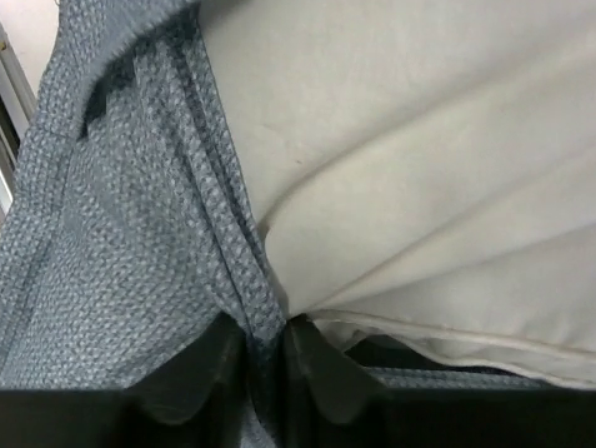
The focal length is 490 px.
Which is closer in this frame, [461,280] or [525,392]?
[525,392]

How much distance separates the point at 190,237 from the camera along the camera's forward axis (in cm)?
13.0

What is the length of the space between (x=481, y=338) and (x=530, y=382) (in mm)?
26

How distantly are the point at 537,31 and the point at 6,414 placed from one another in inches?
5.68

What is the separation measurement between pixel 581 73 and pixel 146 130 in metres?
0.12

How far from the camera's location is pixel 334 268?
13.6 cm

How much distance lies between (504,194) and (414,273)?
33 millimetres

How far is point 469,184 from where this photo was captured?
0.457ft

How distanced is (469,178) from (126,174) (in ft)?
0.31

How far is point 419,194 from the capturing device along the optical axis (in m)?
0.14

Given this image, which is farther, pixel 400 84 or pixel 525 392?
pixel 400 84

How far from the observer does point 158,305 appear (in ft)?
0.44

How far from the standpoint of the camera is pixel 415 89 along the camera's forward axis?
0.13 metres

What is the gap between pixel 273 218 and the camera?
0.449 feet

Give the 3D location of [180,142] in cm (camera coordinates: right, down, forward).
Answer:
(-3.1, -2.2, 13.0)

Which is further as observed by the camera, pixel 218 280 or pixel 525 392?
pixel 218 280

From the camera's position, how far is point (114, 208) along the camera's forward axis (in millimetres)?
135

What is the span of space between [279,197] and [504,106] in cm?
6.6

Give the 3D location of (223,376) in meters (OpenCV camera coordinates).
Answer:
(-0.014, 0.027, 0.087)

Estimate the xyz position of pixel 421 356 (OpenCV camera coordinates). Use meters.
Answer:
(0.040, 0.043, 0.161)

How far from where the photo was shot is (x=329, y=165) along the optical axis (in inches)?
5.37
